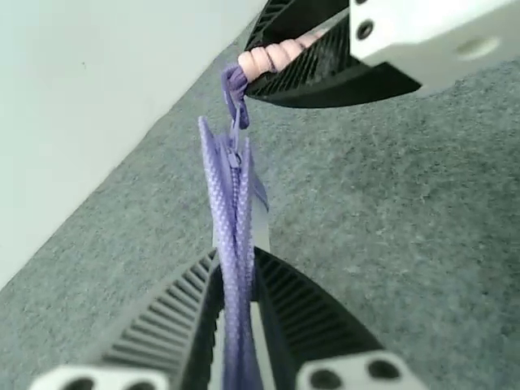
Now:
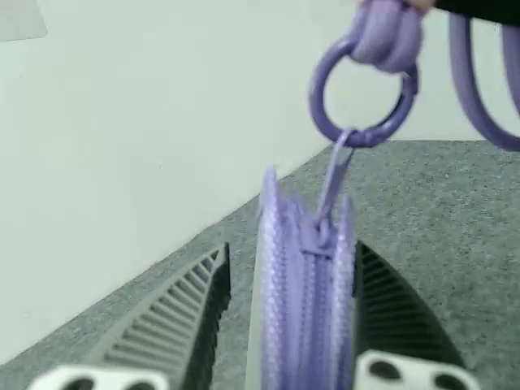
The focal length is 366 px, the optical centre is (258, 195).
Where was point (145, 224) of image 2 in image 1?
[87, 132]
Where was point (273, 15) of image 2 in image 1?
out of view
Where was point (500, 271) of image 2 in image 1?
[449, 98]
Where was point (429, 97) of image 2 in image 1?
out of view
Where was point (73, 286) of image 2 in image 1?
[35, 210]
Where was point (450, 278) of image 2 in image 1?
[402, 115]
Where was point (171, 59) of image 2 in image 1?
out of view
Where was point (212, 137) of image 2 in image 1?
[131, 16]
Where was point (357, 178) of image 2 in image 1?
hidden
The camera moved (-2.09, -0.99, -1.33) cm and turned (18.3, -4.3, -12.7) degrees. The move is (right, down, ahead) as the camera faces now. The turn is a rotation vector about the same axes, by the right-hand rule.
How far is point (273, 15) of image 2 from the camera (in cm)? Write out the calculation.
Match in image 1: out of view, so can't triangulate
Estimated depth ≈ 67.2 cm
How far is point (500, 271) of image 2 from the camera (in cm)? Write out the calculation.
Match in image 1: (449, 98)
Lens distortion: small
With the camera's turn undone = (449, 98) rotated by (-18.3, 4.3, 12.7) degrees = (487, 263)
Disparity in x = 487 − 500 = -13 px
Pixels from centre = 487 − 258 = 229 px
Depth = (focal length × move right − pixels from centre × move ahead) / disparity = (366 × (-2.09) − 229 × (-1.33)) / (-13) = (-764.94 − (-304.57)) / (-13) = -460.37 / (-13) = 35.4 cm
